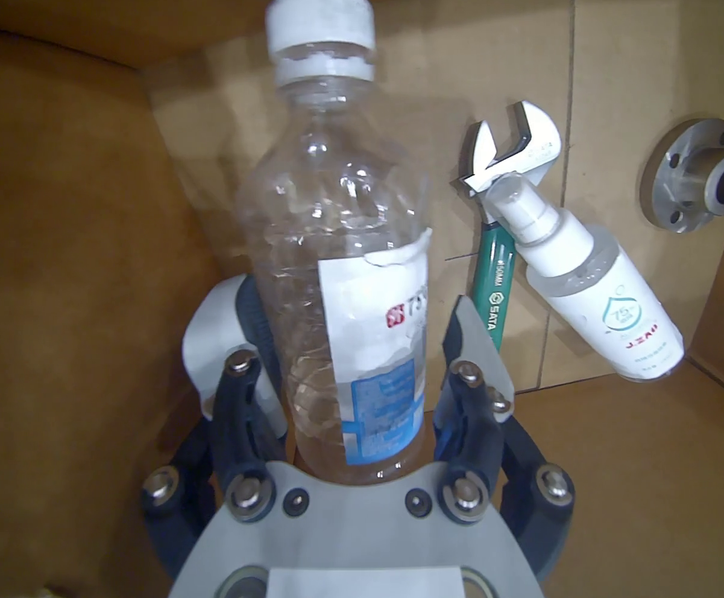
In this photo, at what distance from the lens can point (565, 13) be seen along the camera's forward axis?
4.13 inches

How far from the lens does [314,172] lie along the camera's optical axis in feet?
0.265

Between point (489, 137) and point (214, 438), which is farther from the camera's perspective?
point (489, 137)

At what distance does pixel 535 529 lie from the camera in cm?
6.1

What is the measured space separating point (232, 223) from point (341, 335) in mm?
91

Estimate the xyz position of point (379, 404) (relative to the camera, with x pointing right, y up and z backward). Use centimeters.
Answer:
(0.6, -3.8, -10.4)

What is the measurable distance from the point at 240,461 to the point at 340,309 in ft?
0.155

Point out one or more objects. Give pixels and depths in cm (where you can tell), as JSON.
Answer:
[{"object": "clear plastic bottle", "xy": [340, 218]}, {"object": "green-handled wrench", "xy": [497, 266], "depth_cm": 14.8}, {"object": "metal flange", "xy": [698, 177]}, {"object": "small white spray bottle", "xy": [594, 291], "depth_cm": 12.0}]

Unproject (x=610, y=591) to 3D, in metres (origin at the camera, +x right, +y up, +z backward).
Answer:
(0.108, -0.127, -0.108)

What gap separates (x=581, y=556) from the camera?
121 millimetres

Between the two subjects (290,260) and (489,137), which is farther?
(489,137)

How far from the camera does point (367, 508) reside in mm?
56

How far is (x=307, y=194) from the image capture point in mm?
80

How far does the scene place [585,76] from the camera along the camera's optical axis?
0.380ft

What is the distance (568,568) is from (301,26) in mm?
228

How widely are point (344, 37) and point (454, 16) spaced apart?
0.064 metres

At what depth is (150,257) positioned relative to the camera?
11.1cm
